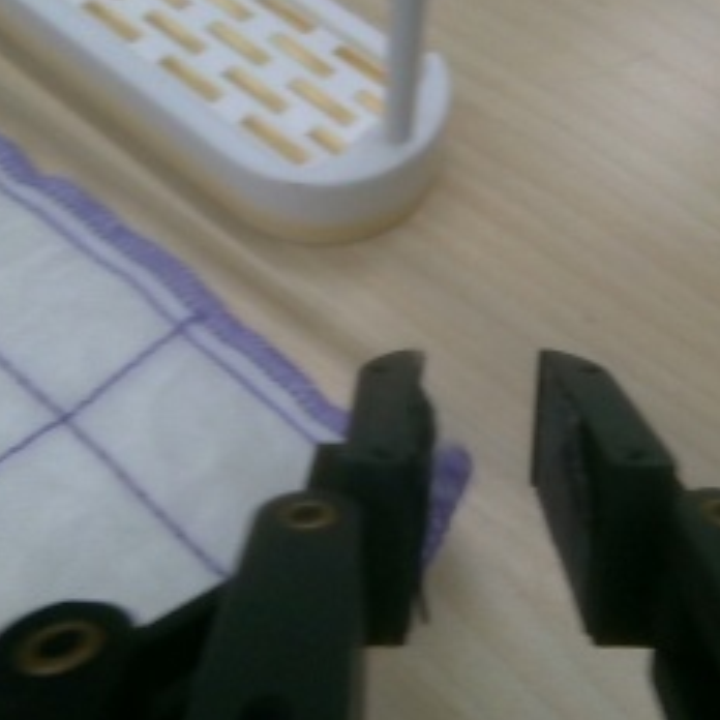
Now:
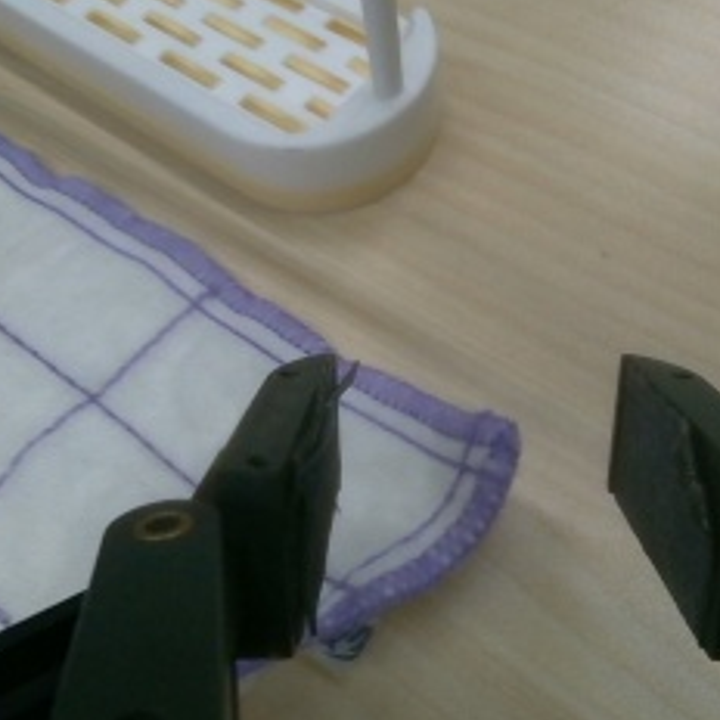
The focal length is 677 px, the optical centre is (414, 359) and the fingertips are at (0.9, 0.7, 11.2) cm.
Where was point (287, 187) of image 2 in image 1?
[286, 218]
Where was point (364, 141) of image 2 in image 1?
[371, 184]
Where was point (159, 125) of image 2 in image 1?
[155, 133]
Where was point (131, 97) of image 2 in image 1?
[128, 101]
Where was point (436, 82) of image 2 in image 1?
[444, 131]
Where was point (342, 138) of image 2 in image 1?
[350, 178]
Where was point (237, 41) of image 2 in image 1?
[242, 55]
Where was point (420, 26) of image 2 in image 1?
[434, 70]
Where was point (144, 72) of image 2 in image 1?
[143, 77]
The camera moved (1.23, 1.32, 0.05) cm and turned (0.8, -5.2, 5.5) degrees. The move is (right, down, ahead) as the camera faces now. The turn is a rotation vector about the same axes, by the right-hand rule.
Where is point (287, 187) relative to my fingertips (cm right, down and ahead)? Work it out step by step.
Match in image 1: (286, 218)
Lens distortion: small
Without the rotation = (286, 218) rotated by (-0.8, 5.2, -5.5) degrees = (337, 239)
Disparity in y = 239 - 187 = 52 px
Pixels from centre = 239 - 359 = -120 px
Depth = (focal length · move down - pixels from centre · move ahead) / disparity = (677 · 1.32 - (-120) · 0.05) / 52 = (893.64 - (-6)) / 52 = 899.64 / 52 = 17.3 cm
Right of the camera = (x - centre x) · depth / focal length = (287 - 414) · 17.3 / 677 = -3.2 cm
Down from the camera = (y - centre y) · depth / focal length = (187 - 359) · 17.3 / 677 = -4.4 cm
Offset = (right, down, depth) - fingertips = (-3.2, -4.4, 17.3) - (0.9, 0.7, 11.2) = (-4.1, -5.1, 6.1) cm
Between the fingers? no
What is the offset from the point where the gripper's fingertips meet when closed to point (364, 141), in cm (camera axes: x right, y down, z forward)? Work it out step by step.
Match in image 1: (371, 184)
Lens distortion: small
Without the rotation = (371, 184) rotated by (-0.8, 5.2, -5.5) degrees = (416, 196)
Disparity in y = 196 - 141 = 55 px
Pixels from centre = 196 - 359 = -163 px
Depth = (focal length · move down - pixels from centre · move ahead) / disparity = (677 · 1.32 - (-163) · 0.05) / 55 = (893.64 - (-8.15)) / 55 = 901.79 / 55 = 16.4 cm
Right of the camera = (x - centre x) · depth / focal length = (364 - 414) · 16.4 / 677 = -1.2 cm
Down from the camera = (y - centre y) · depth / focal length = (141 - 359) · 16.4 / 677 = -5.3 cm
Offset = (right, down, depth) - fingertips = (-1.2, -5.3, 16.4) - (0.9, 0.7, 11.2) = (-2.1, -6.0, 5.2) cm
Between the fingers? no
